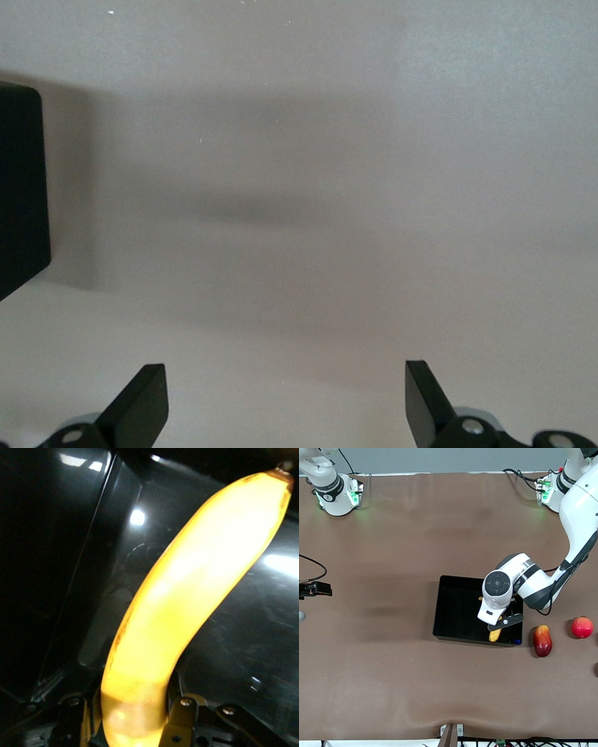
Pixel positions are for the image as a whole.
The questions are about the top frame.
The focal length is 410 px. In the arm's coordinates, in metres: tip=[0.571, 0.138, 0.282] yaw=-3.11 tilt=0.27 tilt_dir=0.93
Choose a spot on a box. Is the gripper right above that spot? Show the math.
Box: pixel (7, 200)
Going straight down, the gripper lands at: (345, 194)
Offset right in the image: about -0.344 m
Offset up in the image: about 0.001 m
Image right, in the arm's axes = (cos(yaw), sin(yaw)) = (cos(-3.11), sin(-3.11)) = (-1.000, -0.032)
Image up, in the arm's axes = (-sin(yaw), cos(yaw)) = (0.032, -1.000)
Move = offset right * image right + offset up * image up = -0.344 * (-1.000, -0.032) + 0.001 * (0.032, -1.000) = (0.344, 0.010) m
New position = tip + move = (0.571, 0.138) + (0.344, 0.010) = (0.915, 0.148) m
Length of the move = sqrt(0.344^2 + 0.010^2) = 0.344 m
Lined up (within 0.02 m)? 0.344 >= 0.02, so no
